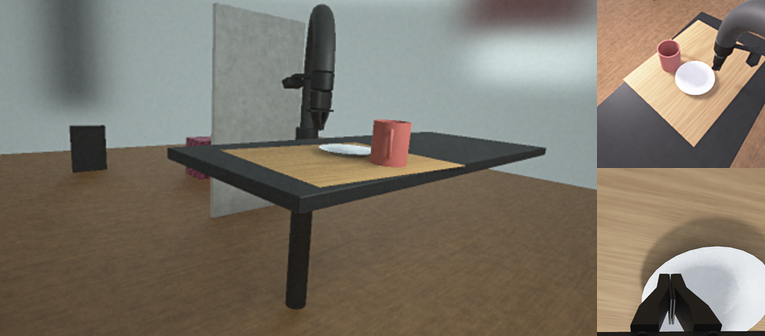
Operator: What is the true 3D distance from the point at (667,174) to the point at (700,294)? Report lengths in centimeters. Format: JSON
Robot: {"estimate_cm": 14.7}
Operator: delta depth the point at (700,294) vs the point at (671,202)? Report lengths in centimeters. Format: JSON
Robot: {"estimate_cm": 5.6}
Operator: The point at (667,174) or the plate seen at (721,285): which one is farther away from the camera? Format: JSON
Robot: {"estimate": "plate seen at (721,285)"}
Operator: From the camera, how far is the point at (616,330)? Report lengths in centimeters. Format: JSON
Robot: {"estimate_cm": 24.4}
Operator: Need the farther of the point at (727,170) and the point at (642,251) from the camera. Format: JSON
Robot: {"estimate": "point at (642,251)"}
Operator: Measure the point at (616,330) to the plate seen at (721,285), straight line. Report lengths in centimeters. Format: JSON
Robot: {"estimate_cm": 16.9}
Operator: I want to know how far the point at (724,287) is from the camera. Report lengths in centimeters. Format: JSON
Robot: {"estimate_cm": 21.9}
